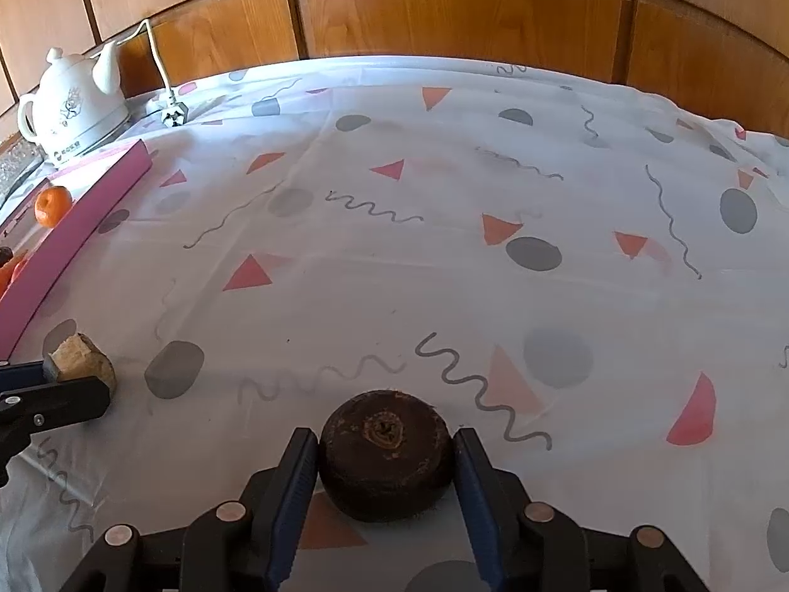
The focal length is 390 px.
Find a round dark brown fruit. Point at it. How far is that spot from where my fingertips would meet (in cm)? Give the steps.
Where the fingertips would meet: pixel (386, 441), depth ≈ 12.9 cm
Round dark brown fruit: pixel (386, 459), depth ≈ 10.3 cm
Forward = object depth - fingertip depth = 10.3 - 12.9 = -2.6 cm
Right of the fingertips ≈ 0.0 cm
Down from the fingertips ≈ -0.2 cm
Distance = sqrt(forward^2 + right^2 + down^2) = sqrt((-2.6)^2 + 0.0^2 + (-0.2)^2) = 2.6 cm
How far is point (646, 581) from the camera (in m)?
0.049
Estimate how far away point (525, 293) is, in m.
0.170
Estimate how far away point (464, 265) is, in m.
0.185
